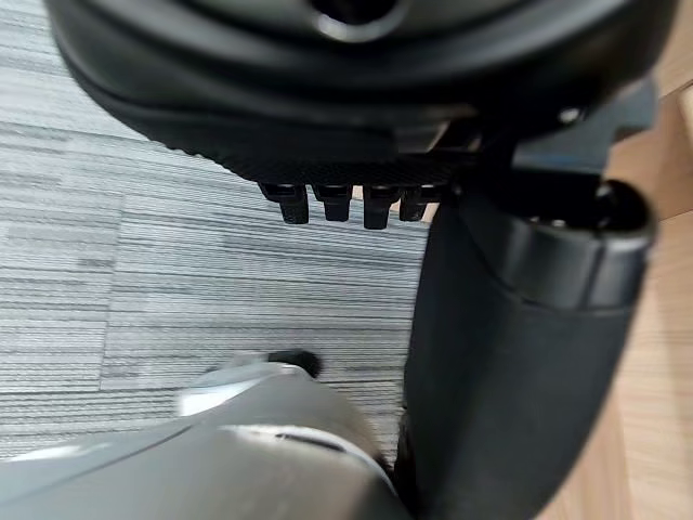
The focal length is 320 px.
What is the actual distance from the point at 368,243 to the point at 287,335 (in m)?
0.246

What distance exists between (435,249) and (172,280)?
0.586 m

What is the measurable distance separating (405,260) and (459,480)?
638 mm

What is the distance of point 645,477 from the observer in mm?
584

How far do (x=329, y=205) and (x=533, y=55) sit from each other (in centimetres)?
12.2

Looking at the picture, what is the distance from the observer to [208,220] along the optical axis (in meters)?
0.583

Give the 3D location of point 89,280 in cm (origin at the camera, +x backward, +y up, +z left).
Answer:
(-50.8, -0.8, 42.6)

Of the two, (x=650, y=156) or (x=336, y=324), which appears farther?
(x=336, y=324)

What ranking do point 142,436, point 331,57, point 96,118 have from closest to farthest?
point 331,57
point 142,436
point 96,118

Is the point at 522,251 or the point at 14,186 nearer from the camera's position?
the point at 522,251

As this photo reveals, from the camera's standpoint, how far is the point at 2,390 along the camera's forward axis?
448mm

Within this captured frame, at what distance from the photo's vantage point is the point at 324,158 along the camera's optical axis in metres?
0.061

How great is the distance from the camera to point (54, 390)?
1.534 feet

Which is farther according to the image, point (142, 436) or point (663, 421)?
point (663, 421)

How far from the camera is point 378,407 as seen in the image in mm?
608

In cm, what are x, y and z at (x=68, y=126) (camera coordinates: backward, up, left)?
(-54.2, 25.0, 49.3)

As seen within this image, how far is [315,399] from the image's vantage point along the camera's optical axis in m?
0.115

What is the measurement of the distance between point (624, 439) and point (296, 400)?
80.4 centimetres

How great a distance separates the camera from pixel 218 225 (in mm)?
586

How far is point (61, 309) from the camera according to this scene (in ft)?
1.606

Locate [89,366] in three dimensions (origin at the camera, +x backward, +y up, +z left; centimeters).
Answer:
(-48.6, -13.8, 40.9)

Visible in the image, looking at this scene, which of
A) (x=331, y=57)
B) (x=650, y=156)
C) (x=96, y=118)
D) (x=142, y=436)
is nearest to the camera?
(x=331, y=57)

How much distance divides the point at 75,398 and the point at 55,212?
0.947ft
